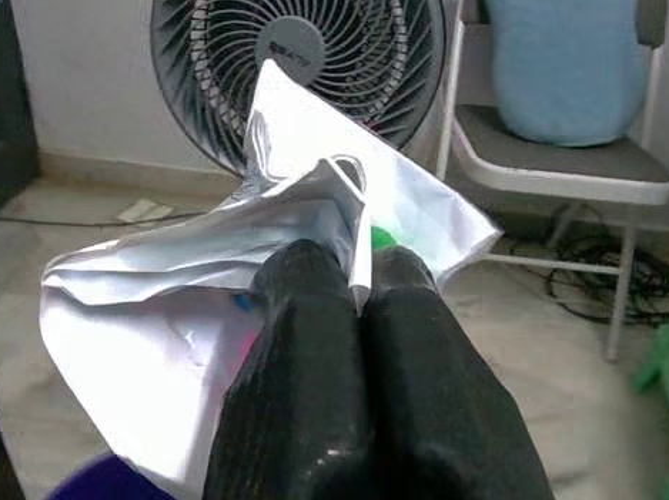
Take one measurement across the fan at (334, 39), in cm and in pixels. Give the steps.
Real size ≈ 24.5 cm
Opposite edges: (151, 39), (444, 39)
Size in the image = 444 - 151 = 293 px
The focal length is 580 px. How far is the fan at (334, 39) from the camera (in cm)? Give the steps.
Depth = focal length · real size / size in the image = 580 · 24.5 / 293 = 48.5 cm
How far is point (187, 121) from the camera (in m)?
0.53
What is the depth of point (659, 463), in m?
0.94
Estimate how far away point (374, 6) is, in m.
0.47
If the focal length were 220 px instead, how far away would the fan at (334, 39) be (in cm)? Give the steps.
Depth = focal length · real size / size in the image = 220 · 24.5 / 293 = 18.4 cm
